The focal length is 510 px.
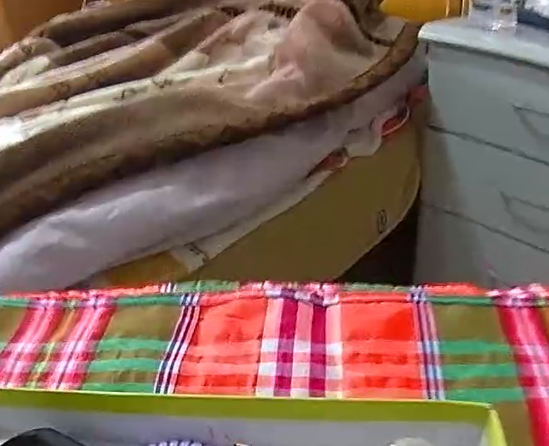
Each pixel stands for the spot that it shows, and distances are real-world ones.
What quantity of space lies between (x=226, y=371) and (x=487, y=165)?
639 mm

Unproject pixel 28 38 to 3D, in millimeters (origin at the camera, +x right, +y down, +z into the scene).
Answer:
(-630, -532, 1213)

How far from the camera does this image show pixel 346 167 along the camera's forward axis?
742mm

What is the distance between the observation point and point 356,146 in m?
0.758

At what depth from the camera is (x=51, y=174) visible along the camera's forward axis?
50.5 centimetres

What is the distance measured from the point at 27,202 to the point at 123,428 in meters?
0.341

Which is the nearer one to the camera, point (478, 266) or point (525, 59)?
point (525, 59)

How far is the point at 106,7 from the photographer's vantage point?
49.10 inches

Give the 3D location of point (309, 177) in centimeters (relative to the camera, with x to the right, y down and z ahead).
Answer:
(4.8, -6.2, 69.4)

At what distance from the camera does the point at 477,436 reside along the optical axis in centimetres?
18.9

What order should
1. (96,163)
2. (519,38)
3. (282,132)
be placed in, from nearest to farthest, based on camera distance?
(96,163)
(282,132)
(519,38)

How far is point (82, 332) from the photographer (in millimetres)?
282

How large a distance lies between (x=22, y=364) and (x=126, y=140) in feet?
1.103

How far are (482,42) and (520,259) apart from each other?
341 millimetres

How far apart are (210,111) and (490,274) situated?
20.74 inches

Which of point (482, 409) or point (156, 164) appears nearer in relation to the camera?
point (482, 409)

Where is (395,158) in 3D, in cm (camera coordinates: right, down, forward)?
(19.5, -10.9, 81.5)

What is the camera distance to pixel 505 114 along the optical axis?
0.698 metres

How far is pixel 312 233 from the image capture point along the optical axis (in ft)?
2.342

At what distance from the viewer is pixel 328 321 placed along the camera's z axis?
0.276m

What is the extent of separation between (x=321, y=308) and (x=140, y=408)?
12.1 cm

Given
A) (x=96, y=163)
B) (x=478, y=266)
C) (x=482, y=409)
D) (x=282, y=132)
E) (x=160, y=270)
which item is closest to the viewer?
(x=482, y=409)

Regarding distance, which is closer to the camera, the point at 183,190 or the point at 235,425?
the point at 235,425
